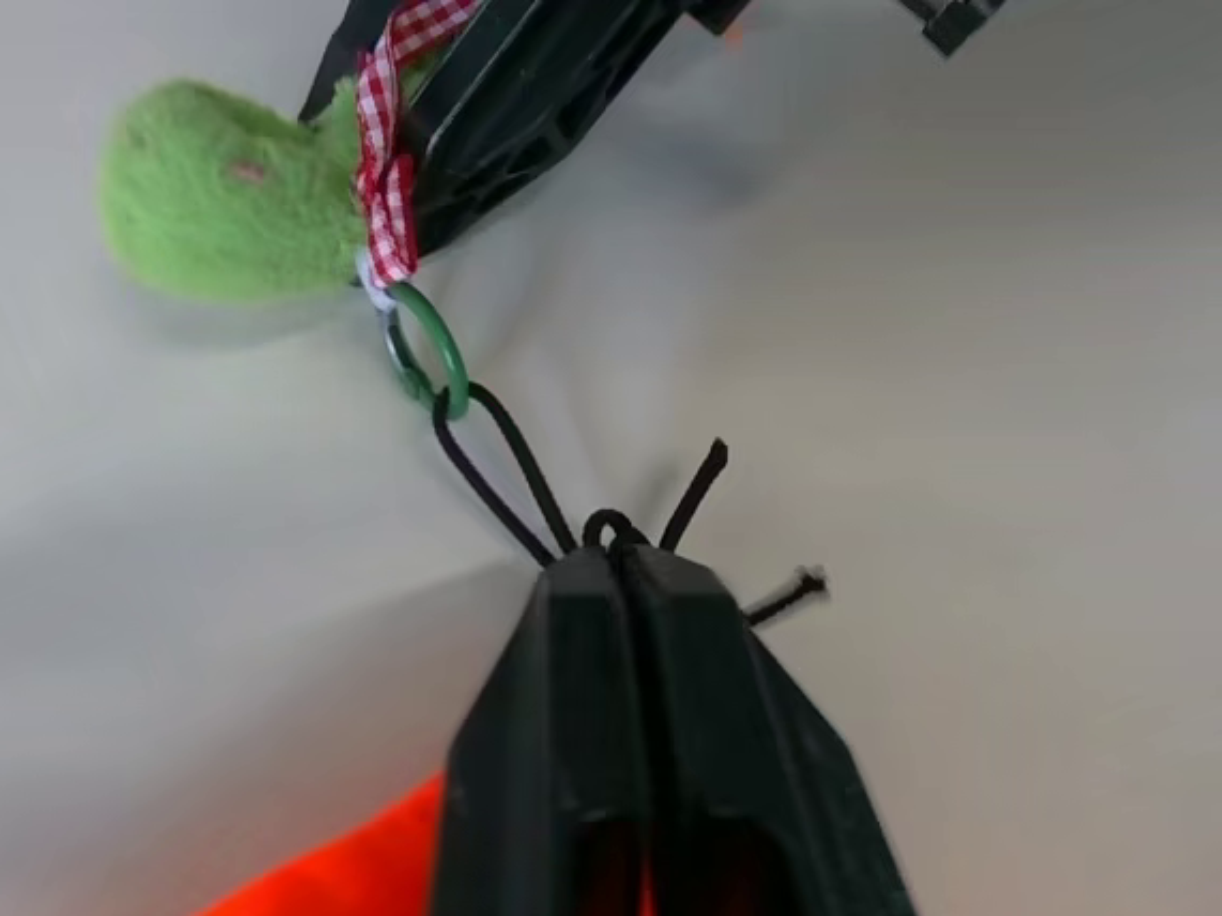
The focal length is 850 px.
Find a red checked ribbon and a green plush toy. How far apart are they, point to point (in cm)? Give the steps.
Red checked ribbon: pixel (392, 204), depth ≈ 11.7 cm
Green plush toy: pixel (225, 197), depth ≈ 11.2 cm
Offset across the image ≈ 2.2 cm
Depth offset = 11.7 - 11.2 = 0.5 cm
Total distance = sqrt(offset across the image^2 + depth offset^2) = sqrt(2.2^2 + 0.5^2) = 2.3 cm
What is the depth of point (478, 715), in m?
0.069
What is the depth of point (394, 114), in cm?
11.7
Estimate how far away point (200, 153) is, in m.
0.110
